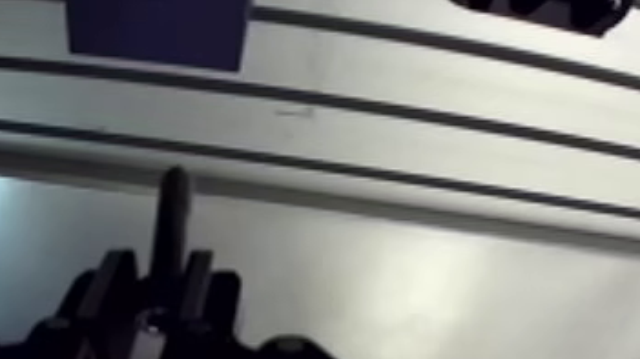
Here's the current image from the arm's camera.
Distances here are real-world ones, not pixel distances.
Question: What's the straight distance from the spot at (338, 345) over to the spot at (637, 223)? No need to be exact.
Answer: ~10 inches

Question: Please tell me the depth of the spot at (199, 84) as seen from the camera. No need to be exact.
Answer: ~15 inches

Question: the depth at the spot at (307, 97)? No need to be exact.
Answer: ~15 inches

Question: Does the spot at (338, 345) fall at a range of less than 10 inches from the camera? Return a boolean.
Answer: false

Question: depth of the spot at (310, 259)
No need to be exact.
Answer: ~18 inches

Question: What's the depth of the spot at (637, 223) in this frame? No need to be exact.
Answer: ~18 inches

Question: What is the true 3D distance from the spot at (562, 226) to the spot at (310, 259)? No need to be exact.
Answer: ~7 inches

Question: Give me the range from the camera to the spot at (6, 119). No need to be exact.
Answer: ~16 inches

